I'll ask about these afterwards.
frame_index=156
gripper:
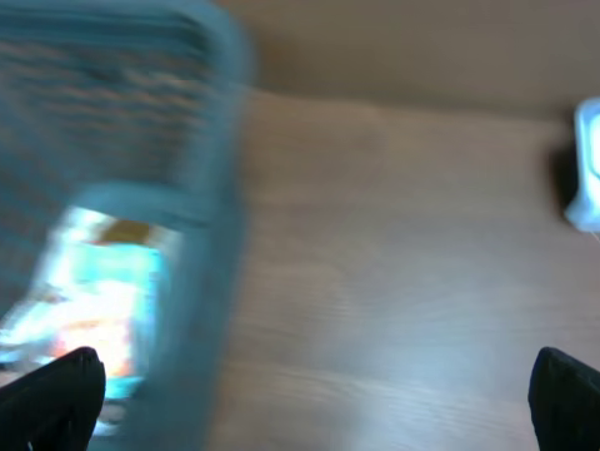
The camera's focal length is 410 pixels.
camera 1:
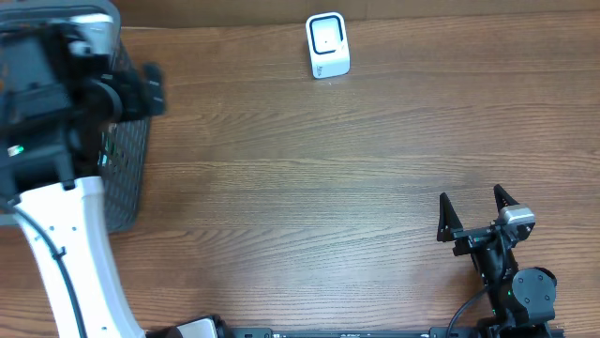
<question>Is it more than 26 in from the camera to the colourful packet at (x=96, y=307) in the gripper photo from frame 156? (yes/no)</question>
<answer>no</answer>
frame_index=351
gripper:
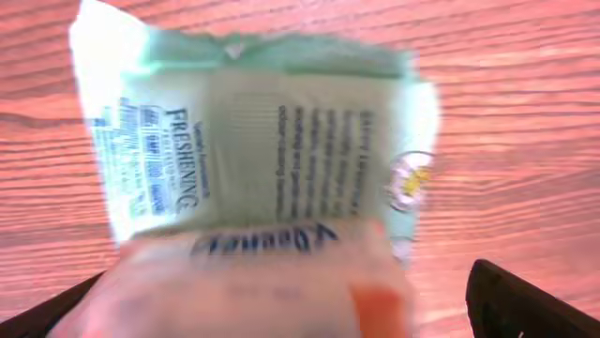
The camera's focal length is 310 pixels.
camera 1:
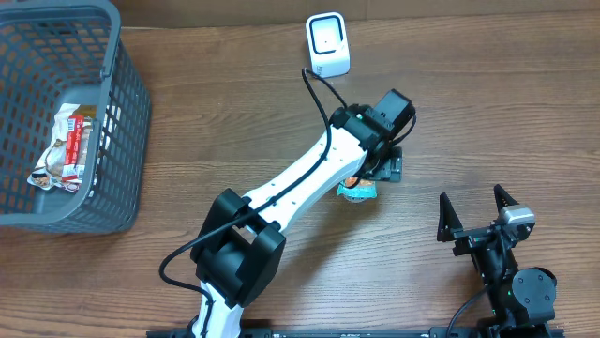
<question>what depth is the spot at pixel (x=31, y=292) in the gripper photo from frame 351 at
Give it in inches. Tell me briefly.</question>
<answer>It's roughly 7.3 in from the lens.</answer>
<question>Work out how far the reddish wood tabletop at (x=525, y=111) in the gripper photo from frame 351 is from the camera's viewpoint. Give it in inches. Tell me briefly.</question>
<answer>That's 6.8 in.</answer>
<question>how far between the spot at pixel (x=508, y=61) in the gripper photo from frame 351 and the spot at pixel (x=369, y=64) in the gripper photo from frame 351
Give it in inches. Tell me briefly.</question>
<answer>It's about 3.0 in.</answer>
